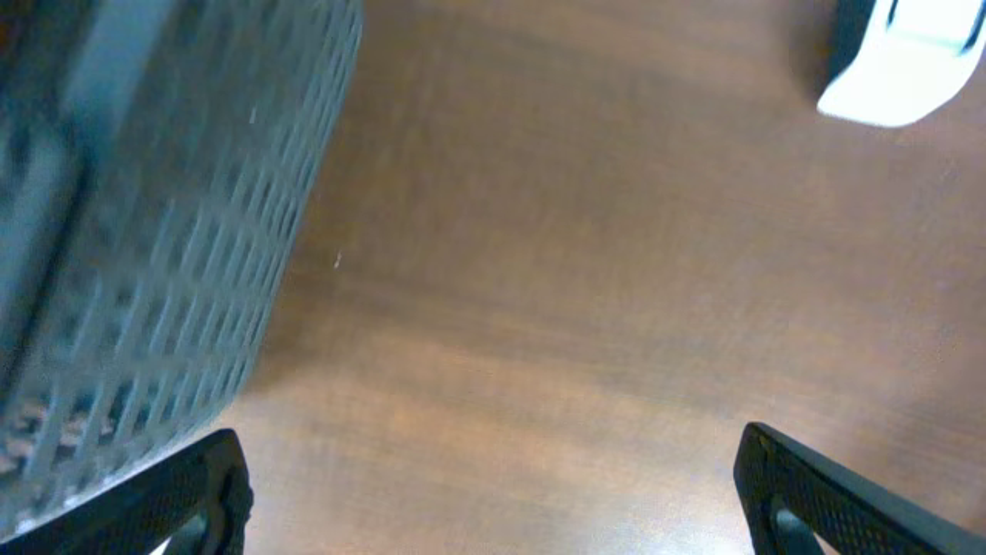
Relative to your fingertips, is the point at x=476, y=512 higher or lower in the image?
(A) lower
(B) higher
A
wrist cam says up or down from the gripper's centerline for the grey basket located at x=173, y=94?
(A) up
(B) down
A
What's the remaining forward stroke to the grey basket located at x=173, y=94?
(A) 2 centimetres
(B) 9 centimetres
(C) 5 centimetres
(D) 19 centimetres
B
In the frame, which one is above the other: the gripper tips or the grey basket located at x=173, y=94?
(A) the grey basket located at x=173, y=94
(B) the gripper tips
A
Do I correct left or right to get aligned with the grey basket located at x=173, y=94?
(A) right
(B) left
B
